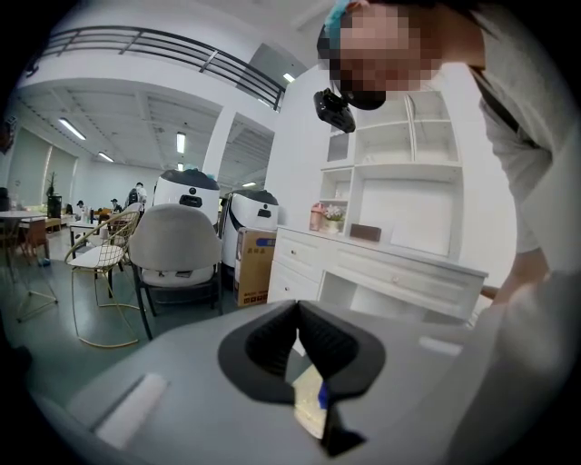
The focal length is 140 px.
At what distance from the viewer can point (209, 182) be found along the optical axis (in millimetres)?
964

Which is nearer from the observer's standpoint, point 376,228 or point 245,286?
point 376,228

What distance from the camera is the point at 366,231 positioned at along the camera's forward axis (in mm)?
910

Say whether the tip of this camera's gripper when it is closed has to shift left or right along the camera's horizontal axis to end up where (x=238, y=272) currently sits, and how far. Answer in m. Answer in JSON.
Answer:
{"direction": "left", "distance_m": 0.471}

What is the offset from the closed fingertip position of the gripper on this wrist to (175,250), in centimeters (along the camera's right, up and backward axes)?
(-48.0, -2.1, -33.3)

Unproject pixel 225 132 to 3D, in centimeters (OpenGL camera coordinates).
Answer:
(-100.3, 145.8, -161.8)

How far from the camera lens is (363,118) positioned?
94.3 centimetres

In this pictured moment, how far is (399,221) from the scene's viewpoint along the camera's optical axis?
84.9cm

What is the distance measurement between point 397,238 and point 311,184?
3.289 feet

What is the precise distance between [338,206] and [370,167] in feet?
1.217

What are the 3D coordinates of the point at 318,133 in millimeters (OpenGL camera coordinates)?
(290, 1195, -1433)

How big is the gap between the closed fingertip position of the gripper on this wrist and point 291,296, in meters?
0.713

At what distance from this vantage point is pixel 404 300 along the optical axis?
367mm

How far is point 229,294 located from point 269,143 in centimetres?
306.0

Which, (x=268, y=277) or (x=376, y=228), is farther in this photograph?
(x=268, y=277)

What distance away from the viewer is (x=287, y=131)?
187.6 cm

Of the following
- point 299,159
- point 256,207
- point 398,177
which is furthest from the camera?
point 299,159

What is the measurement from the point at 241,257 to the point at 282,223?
0.861 meters

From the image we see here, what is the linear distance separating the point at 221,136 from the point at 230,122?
0.283m

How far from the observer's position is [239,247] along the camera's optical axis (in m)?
1.066

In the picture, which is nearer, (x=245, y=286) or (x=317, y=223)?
(x=317, y=223)

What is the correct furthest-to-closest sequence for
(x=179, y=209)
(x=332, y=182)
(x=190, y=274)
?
(x=332, y=182) → (x=190, y=274) → (x=179, y=209)

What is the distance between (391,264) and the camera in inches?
16.24

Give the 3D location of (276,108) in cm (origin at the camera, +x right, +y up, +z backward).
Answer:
(-35.0, 242.9, -214.5)

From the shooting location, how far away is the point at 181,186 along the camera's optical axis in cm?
79.2

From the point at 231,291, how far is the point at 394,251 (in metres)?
1.412

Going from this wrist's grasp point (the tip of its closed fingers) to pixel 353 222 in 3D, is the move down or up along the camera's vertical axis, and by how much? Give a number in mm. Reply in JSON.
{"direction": "up", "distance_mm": 128}
